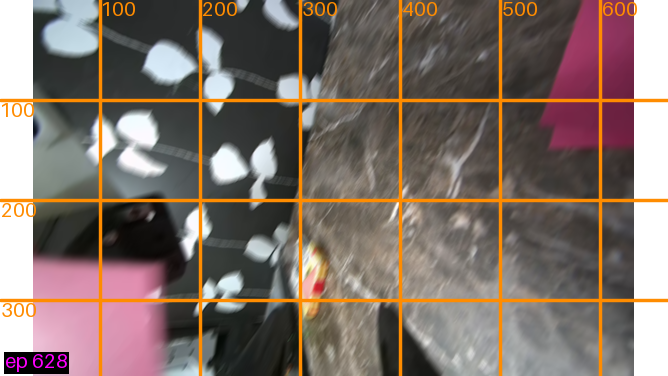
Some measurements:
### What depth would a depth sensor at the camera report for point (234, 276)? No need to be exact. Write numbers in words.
seventy centimetres

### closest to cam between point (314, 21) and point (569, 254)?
point (569, 254)

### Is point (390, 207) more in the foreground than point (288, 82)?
yes

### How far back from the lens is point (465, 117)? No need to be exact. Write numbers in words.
seventeen centimetres

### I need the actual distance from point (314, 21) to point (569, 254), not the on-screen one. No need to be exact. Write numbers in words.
sixty-seven centimetres

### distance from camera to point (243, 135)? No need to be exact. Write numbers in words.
fifty-nine centimetres

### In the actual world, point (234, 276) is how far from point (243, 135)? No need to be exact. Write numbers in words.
forty-three centimetres

